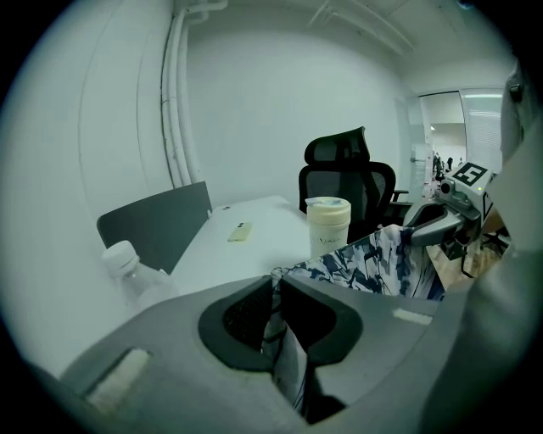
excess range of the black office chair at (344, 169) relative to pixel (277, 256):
12.6 cm
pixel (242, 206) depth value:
98.2 cm
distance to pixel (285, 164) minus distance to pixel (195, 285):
79.9 cm
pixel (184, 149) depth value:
69.1 cm
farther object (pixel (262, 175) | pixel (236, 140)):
pixel (262, 175)
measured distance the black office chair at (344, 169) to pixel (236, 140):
82.9 cm
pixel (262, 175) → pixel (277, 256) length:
84.1 cm
